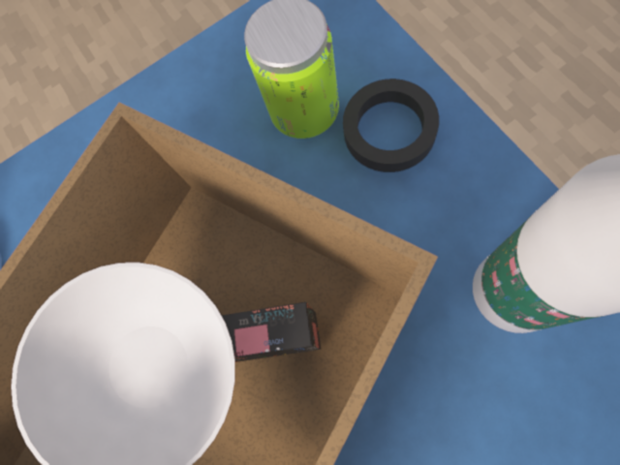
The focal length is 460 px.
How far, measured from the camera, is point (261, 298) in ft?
1.68

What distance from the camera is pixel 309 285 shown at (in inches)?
20.06

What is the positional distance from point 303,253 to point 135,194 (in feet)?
0.62

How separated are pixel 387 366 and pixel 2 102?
5.070ft

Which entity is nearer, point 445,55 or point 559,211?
point 559,211

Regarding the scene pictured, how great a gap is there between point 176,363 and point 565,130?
119.1 centimetres

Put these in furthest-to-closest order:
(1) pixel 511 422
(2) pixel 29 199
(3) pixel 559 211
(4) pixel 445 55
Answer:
(4) pixel 445 55
(2) pixel 29 199
(1) pixel 511 422
(3) pixel 559 211

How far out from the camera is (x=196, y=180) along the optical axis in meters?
0.50

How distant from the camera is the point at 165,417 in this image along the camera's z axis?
39.8cm

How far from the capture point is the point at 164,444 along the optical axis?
38.0cm

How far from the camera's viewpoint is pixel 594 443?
437 mm

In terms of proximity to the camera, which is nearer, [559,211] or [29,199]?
[559,211]

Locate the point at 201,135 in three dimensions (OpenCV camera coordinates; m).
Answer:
(-0.137, -0.123, 0.583)

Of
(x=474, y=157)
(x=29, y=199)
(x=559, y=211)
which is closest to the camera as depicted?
(x=559, y=211)

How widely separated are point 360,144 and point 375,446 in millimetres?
319

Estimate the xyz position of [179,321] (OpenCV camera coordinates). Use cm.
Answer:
(-11.6, 7.9, 41.2)

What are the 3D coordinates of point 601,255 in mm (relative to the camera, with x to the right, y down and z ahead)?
(156, 12, 248)

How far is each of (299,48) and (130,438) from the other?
0.37m

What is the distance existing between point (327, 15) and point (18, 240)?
0.49 meters

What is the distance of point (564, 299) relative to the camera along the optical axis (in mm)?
305

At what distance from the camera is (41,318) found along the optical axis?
366 millimetres

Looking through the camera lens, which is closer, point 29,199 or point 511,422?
point 511,422

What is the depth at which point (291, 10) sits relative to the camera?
1.461 ft
